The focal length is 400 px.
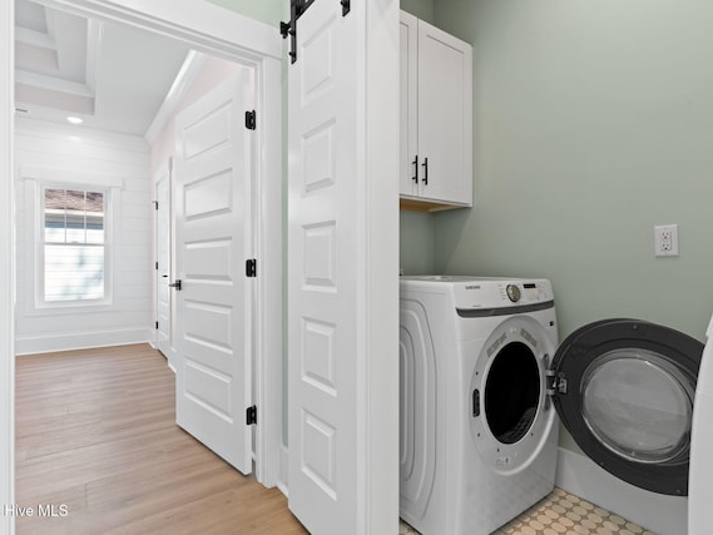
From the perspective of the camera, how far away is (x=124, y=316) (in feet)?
17.6

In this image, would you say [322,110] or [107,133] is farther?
[107,133]

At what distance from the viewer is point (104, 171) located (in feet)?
17.1

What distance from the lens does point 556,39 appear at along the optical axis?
1.92 m

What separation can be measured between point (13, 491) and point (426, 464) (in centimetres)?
143

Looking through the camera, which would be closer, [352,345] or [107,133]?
[352,345]

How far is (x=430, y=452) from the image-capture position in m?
1.52

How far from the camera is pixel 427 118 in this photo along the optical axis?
203 centimetres

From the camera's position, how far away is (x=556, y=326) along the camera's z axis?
1890 mm

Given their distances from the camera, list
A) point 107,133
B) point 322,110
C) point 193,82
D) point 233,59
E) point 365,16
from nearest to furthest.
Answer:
1. point 365,16
2. point 322,110
3. point 233,59
4. point 193,82
5. point 107,133

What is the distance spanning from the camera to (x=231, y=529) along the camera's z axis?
1.62 m

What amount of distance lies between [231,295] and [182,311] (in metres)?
0.67

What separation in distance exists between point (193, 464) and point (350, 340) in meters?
1.44

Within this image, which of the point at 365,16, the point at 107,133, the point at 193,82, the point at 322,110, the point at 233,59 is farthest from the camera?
the point at 107,133

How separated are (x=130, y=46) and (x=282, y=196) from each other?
242 centimetres

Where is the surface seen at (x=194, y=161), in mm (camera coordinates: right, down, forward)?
(-992, -652, 2443)

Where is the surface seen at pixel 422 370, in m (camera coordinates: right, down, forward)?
(0.26, 0.40, 1.55)

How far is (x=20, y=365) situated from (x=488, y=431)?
15.8ft

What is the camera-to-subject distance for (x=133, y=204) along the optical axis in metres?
5.40

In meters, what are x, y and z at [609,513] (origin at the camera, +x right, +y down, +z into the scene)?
(1.09, 1.05, 1.72)

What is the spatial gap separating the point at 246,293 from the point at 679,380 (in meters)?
1.79

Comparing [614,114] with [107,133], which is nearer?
[614,114]

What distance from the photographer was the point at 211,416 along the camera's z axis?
229cm
